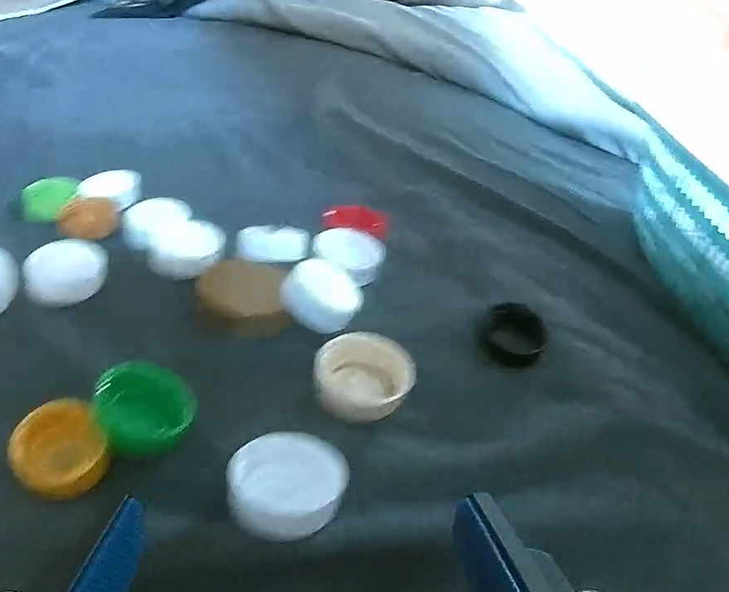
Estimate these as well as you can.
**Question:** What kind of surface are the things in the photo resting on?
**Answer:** They are resting on a dark grey cloth with some soft creases.

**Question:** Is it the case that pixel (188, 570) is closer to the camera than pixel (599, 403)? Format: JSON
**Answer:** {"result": true}

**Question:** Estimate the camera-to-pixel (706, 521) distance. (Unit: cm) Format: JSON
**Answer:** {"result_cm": 17.1}

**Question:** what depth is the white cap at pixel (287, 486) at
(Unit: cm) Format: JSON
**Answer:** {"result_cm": 13.2}

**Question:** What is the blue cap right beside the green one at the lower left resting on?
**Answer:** That cap is orange, not blue; it's on the cloth.

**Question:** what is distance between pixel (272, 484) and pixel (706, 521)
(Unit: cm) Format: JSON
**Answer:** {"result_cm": 19.2}

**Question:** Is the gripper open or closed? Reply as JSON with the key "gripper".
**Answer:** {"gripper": "open"}

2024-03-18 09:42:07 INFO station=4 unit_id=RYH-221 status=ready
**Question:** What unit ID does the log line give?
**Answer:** The log line gives the unit ID as RYH-221.

